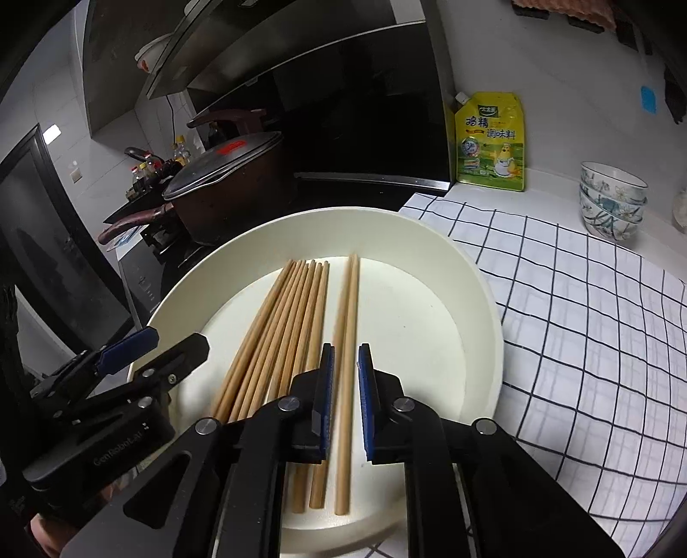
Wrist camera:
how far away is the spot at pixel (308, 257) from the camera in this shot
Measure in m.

roughly 0.294 metres

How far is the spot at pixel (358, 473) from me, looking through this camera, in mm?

roughly 138 millimetres

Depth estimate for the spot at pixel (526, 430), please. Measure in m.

roughly 0.141 metres

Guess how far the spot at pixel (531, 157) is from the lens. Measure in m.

roughly 0.326 metres

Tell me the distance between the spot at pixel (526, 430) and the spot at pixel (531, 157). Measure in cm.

roughly 42.7 centimetres

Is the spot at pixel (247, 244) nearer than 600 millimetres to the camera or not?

yes

